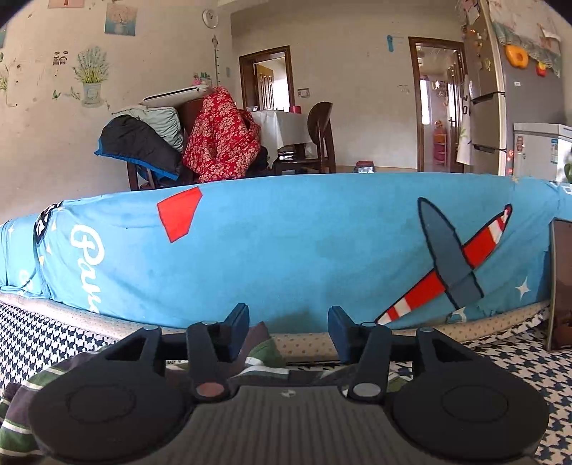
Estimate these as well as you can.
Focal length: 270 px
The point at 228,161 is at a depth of 108.2 centimetres.
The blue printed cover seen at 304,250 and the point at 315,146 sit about 209.9 centimetres from each other.
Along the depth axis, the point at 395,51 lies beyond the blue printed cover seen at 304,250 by 235.8 centimetres.
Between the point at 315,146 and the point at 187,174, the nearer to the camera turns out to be the point at 187,174.
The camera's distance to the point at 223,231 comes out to 27.5 centimetres.
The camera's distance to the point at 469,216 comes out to 23.2 centimetres.
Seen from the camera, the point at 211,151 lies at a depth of 111.5 centimetres.
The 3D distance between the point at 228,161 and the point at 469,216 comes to 101.7 centimetres.
